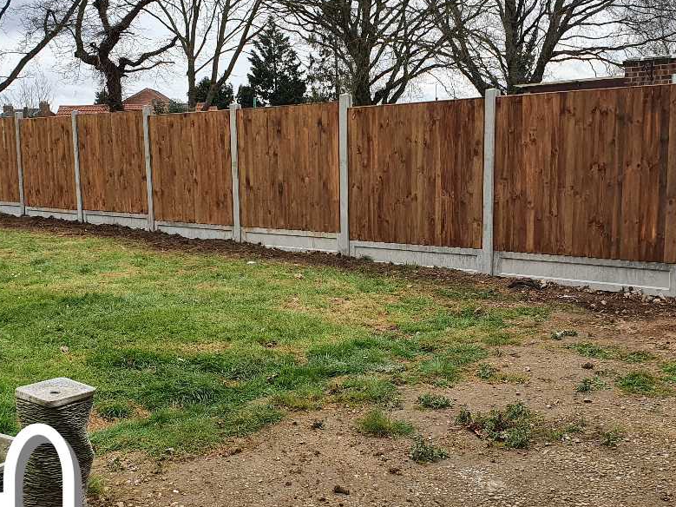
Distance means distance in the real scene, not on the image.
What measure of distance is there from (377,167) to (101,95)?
26.6 metres

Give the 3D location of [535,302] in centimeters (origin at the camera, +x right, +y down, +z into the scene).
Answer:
(194, 48, 741)

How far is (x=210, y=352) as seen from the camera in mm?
5680

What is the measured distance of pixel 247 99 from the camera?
3679cm

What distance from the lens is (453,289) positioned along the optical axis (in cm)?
793

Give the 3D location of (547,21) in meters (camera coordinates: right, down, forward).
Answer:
(6.31, -7.02, 22.78)

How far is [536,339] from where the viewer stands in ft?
20.1

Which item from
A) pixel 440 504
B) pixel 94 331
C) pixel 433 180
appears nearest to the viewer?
pixel 440 504

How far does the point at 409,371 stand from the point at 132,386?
194cm

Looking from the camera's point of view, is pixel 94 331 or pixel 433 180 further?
pixel 433 180

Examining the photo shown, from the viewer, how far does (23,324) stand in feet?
21.4

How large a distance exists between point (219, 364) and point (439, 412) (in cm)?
173

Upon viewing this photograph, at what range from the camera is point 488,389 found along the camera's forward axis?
16.3ft

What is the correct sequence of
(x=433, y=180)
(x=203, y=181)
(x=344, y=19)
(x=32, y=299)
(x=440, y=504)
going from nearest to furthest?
1. (x=440, y=504)
2. (x=32, y=299)
3. (x=433, y=180)
4. (x=203, y=181)
5. (x=344, y=19)

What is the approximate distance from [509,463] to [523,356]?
193 centimetres

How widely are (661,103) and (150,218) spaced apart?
8073mm

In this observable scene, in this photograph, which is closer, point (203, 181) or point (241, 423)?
point (241, 423)

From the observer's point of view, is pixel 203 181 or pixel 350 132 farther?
pixel 203 181

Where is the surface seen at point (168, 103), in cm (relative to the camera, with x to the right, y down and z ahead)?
(-978, -864, 4238)

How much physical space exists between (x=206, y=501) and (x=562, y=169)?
18.5 feet

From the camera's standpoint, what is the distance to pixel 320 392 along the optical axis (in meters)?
4.88

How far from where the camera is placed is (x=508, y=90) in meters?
21.9

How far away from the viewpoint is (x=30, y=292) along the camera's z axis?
779 centimetres
